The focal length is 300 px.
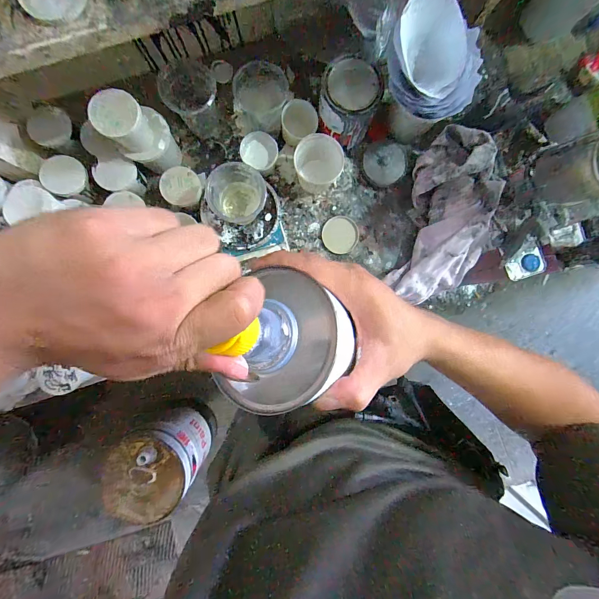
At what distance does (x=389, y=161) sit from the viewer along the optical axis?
59.5cm

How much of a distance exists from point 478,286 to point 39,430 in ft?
6.730

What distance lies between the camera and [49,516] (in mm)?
1344

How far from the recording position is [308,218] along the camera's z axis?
2.065 feet

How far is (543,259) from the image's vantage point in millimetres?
789

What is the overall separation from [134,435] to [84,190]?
2.494ft

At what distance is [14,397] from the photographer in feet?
1.970

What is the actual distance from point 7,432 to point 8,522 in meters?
0.355

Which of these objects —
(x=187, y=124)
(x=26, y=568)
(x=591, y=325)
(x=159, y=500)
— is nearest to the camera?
(x=187, y=124)

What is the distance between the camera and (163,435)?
3.281ft

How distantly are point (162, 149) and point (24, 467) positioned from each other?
4.968 ft

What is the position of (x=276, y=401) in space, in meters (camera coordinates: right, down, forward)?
(-0.014, 0.067, 0.198)

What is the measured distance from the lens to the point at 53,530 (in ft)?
4.436

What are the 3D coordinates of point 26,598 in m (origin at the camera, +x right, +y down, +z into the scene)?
(-1.076, 1.185, 1.264)

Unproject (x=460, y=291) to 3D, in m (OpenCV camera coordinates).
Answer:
(0.744, -0.038, 1.325)

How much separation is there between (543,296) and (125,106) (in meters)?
1.767

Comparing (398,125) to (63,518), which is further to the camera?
(63,518)

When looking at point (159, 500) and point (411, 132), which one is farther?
point (159, 500)

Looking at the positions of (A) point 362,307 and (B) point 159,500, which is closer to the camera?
(A) point 362,307

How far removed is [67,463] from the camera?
1.409 metres

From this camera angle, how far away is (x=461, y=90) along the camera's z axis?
1.442ft

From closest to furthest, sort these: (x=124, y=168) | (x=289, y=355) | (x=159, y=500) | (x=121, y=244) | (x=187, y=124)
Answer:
1. (x=121, y=244)
2. (x=289, y=355)
3. (x=124, y=168)
4. (x=187, y=124)
5. (x=159, y=500)

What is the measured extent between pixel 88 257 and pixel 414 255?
1.934 feet
